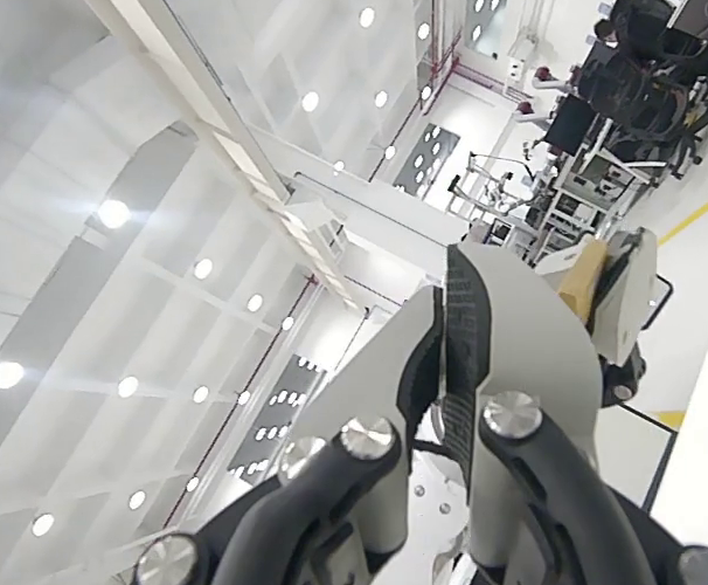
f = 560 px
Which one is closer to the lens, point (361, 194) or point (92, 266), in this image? point (92, 266)
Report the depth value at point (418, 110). 6.16 metres
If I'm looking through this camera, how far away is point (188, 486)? 6.62 metres
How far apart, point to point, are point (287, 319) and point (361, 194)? 2.34 metres
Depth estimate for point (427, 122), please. 6.04 metres
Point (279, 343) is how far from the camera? 6.63 metres
